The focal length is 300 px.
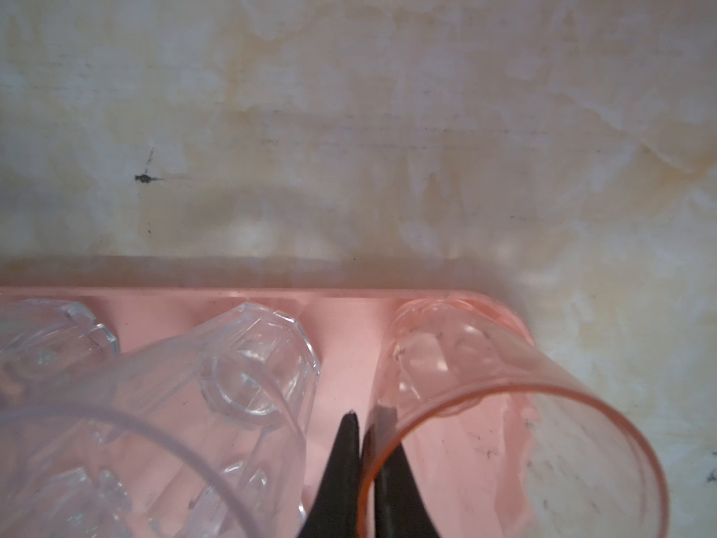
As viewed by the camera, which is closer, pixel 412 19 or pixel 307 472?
pixel 412 19

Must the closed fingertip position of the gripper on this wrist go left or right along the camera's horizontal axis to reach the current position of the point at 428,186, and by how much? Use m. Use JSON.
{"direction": "right", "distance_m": 0.031}

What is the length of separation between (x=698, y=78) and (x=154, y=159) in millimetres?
245

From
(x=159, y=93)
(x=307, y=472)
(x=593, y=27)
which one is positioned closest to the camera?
(x=593, y=27)

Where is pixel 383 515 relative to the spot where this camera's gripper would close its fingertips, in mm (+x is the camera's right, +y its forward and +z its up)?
(3, -35, 1)

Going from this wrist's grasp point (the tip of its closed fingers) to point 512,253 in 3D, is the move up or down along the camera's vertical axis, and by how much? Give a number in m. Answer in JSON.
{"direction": "up", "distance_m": 0.053}

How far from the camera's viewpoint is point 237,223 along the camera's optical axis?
5.85 inches

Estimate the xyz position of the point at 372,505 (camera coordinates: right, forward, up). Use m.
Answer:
(0.003, 0.072, -0.051)

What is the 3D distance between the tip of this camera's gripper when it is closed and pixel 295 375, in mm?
67

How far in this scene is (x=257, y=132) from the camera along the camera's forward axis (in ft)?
0.46

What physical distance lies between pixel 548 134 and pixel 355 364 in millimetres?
135

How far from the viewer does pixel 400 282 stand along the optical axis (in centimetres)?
14.6

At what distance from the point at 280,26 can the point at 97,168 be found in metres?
0.11

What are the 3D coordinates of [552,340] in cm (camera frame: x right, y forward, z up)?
(9.5, 14.6, -3.2)

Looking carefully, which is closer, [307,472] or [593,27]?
[593,27]

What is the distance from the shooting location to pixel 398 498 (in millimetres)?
63

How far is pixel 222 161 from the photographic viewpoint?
144 millimetres

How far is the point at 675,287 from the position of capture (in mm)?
137

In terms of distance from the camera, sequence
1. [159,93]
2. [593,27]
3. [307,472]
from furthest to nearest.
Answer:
[307,472]
[159,93]
[593,27]

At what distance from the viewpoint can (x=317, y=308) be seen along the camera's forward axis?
0.492 feet

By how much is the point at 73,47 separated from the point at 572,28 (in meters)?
0.22

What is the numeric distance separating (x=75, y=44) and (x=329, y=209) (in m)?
0.14

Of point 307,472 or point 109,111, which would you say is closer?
point 109,111

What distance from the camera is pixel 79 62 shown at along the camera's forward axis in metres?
0.14

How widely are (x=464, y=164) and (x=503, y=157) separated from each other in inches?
0.70

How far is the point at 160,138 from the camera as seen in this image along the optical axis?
144mm

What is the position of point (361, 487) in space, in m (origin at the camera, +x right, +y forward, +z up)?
(0.001, 0.073, -0.047)
